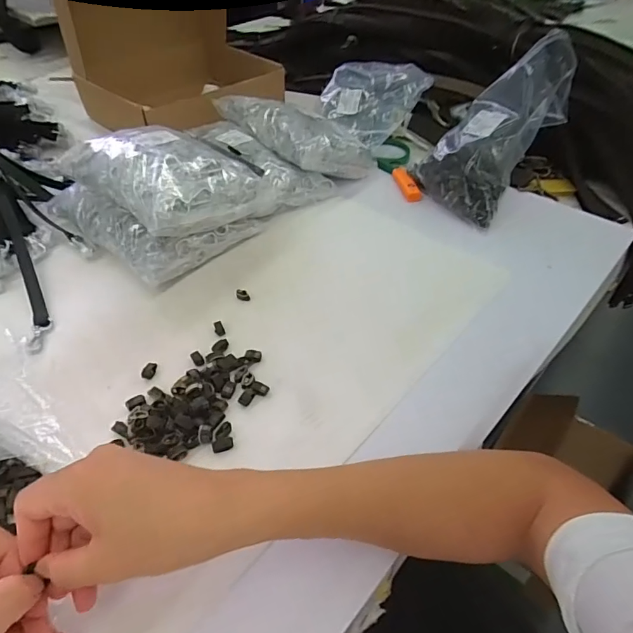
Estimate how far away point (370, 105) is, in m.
0.79
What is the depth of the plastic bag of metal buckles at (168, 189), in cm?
58.8
